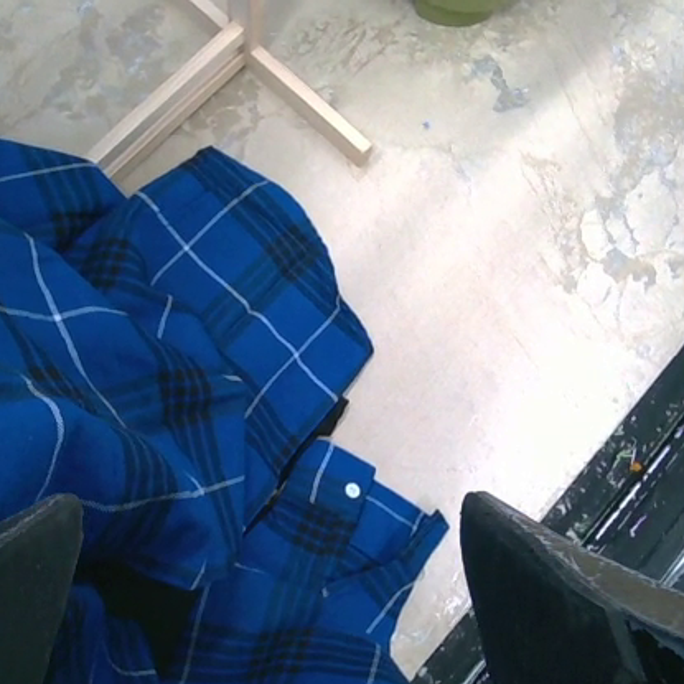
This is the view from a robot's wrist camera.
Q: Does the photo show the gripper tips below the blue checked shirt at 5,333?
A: yes
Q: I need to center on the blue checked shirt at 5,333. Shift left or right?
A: left
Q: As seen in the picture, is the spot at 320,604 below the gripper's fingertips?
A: yes
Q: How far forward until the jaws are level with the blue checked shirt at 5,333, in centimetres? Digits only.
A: 10.3
